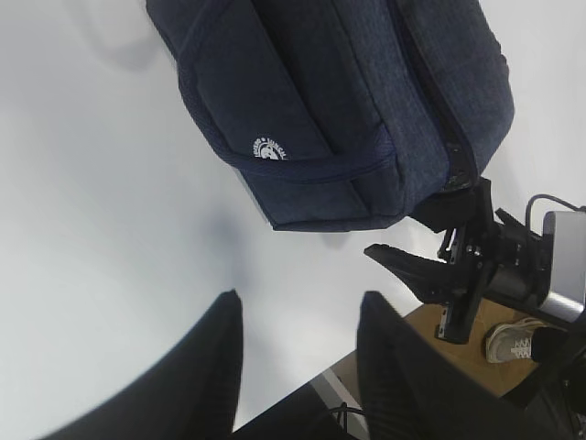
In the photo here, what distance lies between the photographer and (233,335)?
3.95 inches

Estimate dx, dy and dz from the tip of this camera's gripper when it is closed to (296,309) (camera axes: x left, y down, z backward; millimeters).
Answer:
(0, 64, -311)

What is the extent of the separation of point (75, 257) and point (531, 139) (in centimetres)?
55.3

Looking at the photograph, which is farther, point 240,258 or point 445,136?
point 240,258

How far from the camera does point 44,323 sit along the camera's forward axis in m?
0.332

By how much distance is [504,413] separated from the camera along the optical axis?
0.067 metres

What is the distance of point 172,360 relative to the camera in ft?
0.274

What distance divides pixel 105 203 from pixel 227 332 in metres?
0.290

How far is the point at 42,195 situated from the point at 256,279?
18.5cm

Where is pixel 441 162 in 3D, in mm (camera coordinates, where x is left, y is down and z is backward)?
(-94, -27, -287)

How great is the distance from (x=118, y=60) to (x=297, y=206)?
0.181 metres

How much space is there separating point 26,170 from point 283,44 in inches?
8.24

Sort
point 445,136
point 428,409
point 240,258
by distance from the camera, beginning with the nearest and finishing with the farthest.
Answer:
1. point 428,409
2. point 445,136
3. point 240,258

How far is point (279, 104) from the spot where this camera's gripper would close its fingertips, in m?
0.181

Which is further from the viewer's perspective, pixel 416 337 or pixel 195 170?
pixel 195 170

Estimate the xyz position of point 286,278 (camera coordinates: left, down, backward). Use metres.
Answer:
(0.007, 0.069, -0.426)

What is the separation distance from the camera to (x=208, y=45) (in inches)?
11.11

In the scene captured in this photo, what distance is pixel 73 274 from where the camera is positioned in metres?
0.341

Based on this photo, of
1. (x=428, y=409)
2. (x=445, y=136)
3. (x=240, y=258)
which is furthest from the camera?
(x=240, y=258)

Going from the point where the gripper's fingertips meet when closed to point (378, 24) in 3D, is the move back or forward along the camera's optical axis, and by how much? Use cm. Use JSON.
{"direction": "forward", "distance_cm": 13.0}

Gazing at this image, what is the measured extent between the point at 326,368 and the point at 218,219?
18.6 centimetres

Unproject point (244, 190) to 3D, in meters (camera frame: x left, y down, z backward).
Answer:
(0.044, -0.014, -0.405)

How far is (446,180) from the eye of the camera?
29.8 centimetres

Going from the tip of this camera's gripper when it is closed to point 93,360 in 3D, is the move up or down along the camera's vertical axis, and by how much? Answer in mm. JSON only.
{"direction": "down", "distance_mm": 84}

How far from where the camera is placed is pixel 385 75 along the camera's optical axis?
0.253 m

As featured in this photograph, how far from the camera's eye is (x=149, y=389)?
0.074 meters

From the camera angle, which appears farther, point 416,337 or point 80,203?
point 80,203
